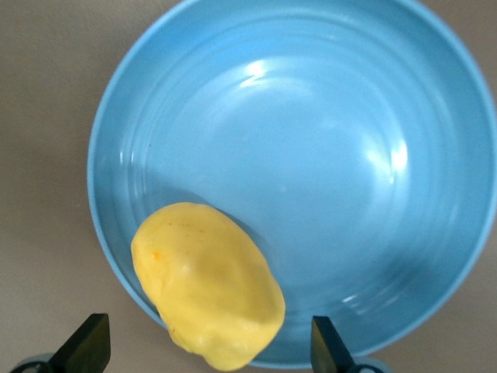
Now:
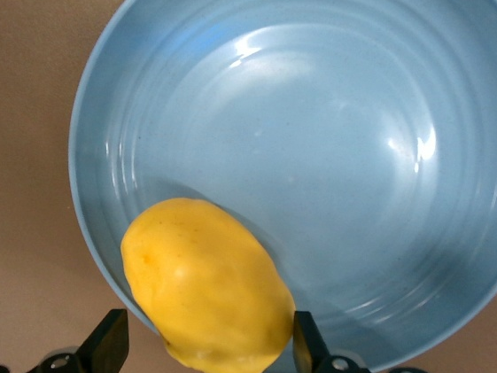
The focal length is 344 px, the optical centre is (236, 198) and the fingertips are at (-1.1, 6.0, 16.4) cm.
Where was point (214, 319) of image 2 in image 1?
[215, 309]
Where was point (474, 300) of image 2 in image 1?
[434, 299]
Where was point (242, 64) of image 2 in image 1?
[246, 86]
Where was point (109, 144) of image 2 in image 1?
[123, 150]
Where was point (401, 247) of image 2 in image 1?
[376, 252]
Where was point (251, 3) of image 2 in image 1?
[256, 35]
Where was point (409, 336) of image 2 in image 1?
[380, 328]
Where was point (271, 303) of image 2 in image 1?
[264, 298]
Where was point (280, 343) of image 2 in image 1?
[271, 332]
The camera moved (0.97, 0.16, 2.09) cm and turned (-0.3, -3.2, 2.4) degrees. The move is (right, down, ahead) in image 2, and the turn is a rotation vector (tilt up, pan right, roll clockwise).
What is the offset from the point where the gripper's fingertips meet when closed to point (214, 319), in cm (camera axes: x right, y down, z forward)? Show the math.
Match in image 1: (215, 309)
Lens distortion: small
With the camera's turn undone = (215, 309) rotated by (0.3, 3.2, -2.4) degrees = (239, 307)
Parallax in x = 239 − 214 = 25 px
Pixels from centre = 239 − 236 = 3 px
Depth = (focal length × move right − pixels from centre × move ahead) / parallax = (344 × 0.97 − 3 × 2.09) / 25 = (333.68 − 6.27) / 25 = 327.41 / 25 = 13.1 cm
Right of the camera = (x − centre x) × depth / focal length = (214 − 236) × 13.1 / 344 = -0.8 cm
Down from the camera = (y − centre y) × depth / focal length = (319 − 198) × 13.1 / 344 = 4.6 cm
Offset = (right, down, depth) − fingertips = (-0.8, 4.6, 13.1) − (-1.1, 6.0, 16.4) = (0.3, -1.4, -3.3) cm
If I closed now, would that point be between the fingertips? maybe
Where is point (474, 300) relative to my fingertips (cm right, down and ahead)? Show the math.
Match in image 1: (434, 299)
Lens distortion: small
With the camera's turn undone = (434, 299) rotated by (0.3, 3.2, -2.4) degrees = (464, 291)
Parallax in x = 464 − 474 = -10 px
Pixels from centre = 464 − 236 = 228 px
Depth = (focal length × move right − pixels from centre × move ahead) / parallax = (344 × 0.97 − 228 × 2.09) / (-10) = (333.68 − 476.52) / (-10) = -142.84 / (-10) = 14.3 cm
Right of the camera = (x − centre x) × depth / focal length = (474 − 236) × 14.3 / 344 = 9.9 cm
Down from the camera = (y − centre y) × depth / focal length = (300 − 198) × 14.3 / 344 = 4.2 cm
Offset = (right, down, depth) − fingertips = (9.9, 4.2, 14.3) − (-1.1, 6.0, 16.4) = (11.0, -1.8, -2.1) cm
If I closed now, would that point be between the fingertips? no
